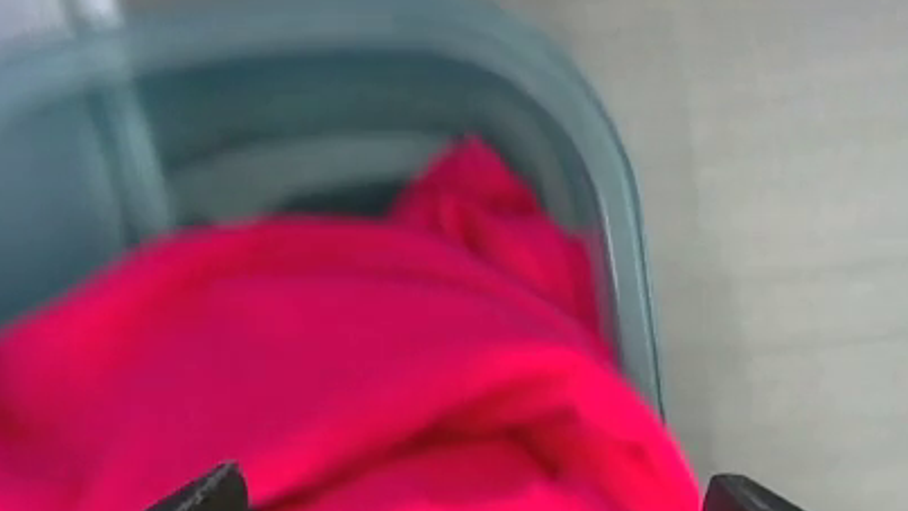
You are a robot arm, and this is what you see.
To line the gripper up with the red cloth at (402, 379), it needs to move 0.9 inches left.
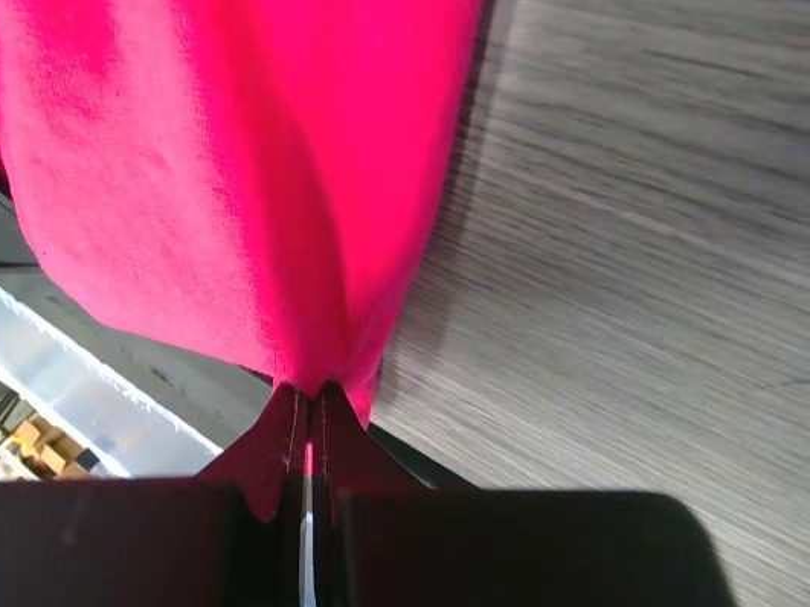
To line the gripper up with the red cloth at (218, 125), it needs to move 0.6 inches left.
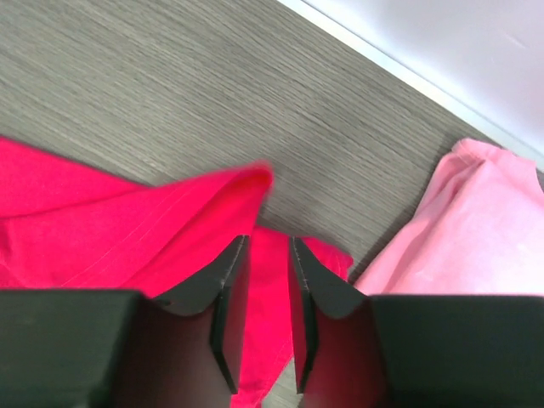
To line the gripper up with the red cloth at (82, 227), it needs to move 4.9 inches left.
